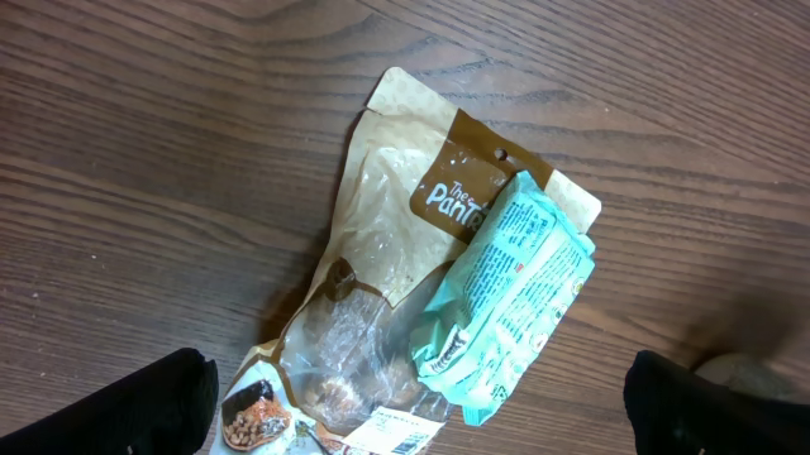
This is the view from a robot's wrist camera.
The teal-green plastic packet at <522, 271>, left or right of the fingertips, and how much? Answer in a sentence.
Compared with the fingertips, the teal-green plastic packet at <522, 271> sits off to the side by 6.1 centimeters right.
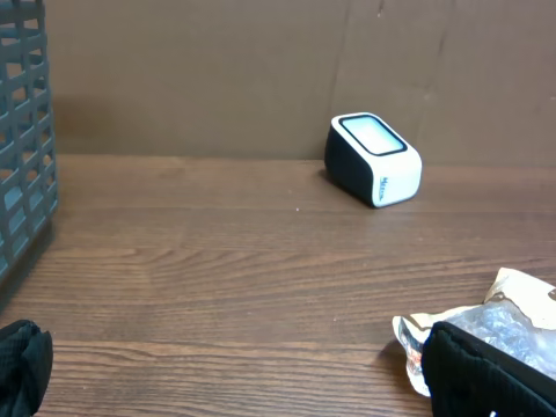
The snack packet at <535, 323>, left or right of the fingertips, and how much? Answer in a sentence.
Compared with the fingertips, the snack packet at <535, 323> sits off to the side by 23.6 centimeters right.
